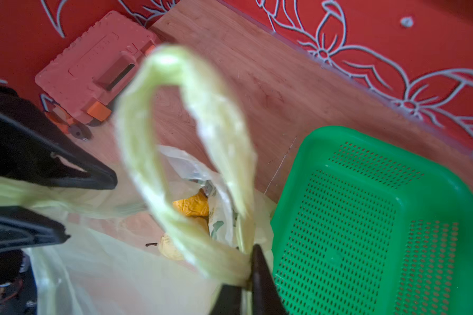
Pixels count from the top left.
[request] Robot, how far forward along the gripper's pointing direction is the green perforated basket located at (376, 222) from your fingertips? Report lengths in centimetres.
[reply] 19.0
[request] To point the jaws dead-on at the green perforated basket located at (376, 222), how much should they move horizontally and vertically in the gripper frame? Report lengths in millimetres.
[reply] right by 244; down by 173
